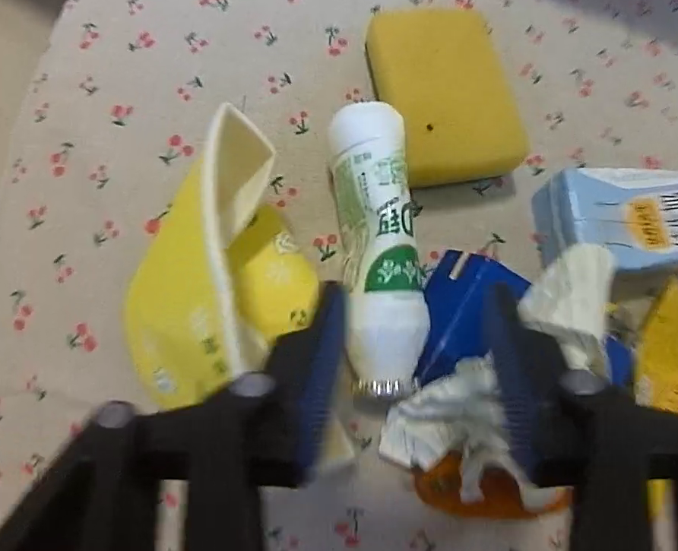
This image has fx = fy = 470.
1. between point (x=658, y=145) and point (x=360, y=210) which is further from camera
point (x=658, y=145)
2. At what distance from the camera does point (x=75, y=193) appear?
0.202 m
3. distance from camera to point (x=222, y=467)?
0.068 m
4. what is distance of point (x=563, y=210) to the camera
0.188 m
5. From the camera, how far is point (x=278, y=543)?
0.176 m
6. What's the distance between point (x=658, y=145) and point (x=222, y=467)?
0.293 m
